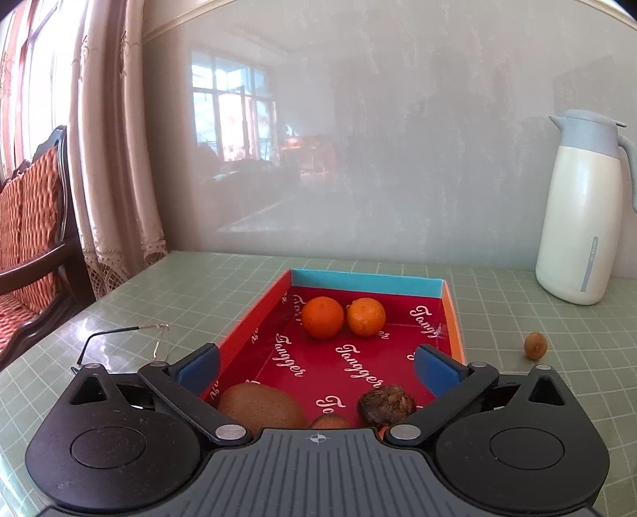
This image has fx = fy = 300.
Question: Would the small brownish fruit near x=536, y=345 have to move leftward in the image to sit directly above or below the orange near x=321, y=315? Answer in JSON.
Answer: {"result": "yes"}

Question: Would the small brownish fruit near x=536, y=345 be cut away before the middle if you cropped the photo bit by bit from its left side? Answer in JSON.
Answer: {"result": "no"}

